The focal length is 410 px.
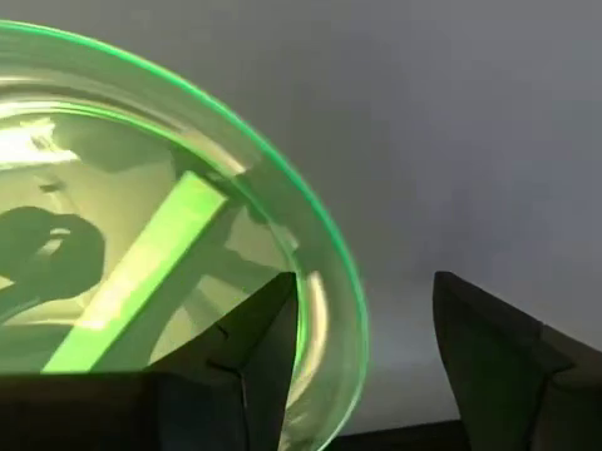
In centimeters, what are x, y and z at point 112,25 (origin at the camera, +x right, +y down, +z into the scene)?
(-4.2, -4.5, 9.4)

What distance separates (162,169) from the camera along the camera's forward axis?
11.3cm

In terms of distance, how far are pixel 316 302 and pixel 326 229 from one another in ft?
0.083

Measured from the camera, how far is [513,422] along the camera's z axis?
6.9 cm

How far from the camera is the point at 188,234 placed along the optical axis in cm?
11.9

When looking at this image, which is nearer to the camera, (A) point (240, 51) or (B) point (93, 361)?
(A) point (240, 51)

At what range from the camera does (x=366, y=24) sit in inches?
3.33

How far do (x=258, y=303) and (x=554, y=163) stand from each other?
0.075 metres

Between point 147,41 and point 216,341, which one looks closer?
point 216,341

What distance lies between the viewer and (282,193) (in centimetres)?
10.9

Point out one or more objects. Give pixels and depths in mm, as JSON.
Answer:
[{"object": "lime green plate", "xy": [118, 213], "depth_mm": 118}]

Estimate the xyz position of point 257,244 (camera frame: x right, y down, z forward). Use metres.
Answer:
(-0.012, 0.006, 0.118)

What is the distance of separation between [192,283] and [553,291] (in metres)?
0.105

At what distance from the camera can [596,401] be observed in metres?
0.050

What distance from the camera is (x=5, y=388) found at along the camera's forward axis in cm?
3.7

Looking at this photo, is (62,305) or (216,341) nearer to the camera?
(216,341)

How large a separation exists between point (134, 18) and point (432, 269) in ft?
0.314

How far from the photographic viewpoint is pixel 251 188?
0.110m
